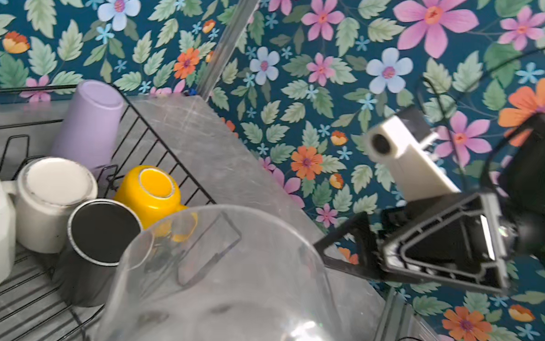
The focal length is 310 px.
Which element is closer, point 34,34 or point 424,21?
point 34,34

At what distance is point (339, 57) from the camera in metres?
0.767

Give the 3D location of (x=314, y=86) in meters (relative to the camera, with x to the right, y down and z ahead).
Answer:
(0.096, -0.193, 0.805)

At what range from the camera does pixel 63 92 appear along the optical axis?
0.565 m

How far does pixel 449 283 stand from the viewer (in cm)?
22.9

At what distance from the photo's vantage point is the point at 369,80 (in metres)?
0.749

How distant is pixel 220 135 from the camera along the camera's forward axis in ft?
2.670

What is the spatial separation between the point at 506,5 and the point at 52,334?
33.33 inches

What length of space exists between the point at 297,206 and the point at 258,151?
209 mm

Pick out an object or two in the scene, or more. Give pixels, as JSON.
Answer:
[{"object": "clear glass", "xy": [221, 340]}]

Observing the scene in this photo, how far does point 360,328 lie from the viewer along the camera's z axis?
0.643 meters

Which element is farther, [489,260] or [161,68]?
[161,68]

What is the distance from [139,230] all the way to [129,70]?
473 millimetres

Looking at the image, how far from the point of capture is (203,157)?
0.707m

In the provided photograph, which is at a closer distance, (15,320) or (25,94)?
(15,320)

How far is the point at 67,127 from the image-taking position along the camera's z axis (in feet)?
1.254

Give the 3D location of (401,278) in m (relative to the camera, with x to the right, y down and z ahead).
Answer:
(0.105, 0.086, 0.275)

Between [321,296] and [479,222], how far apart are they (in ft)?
0.626
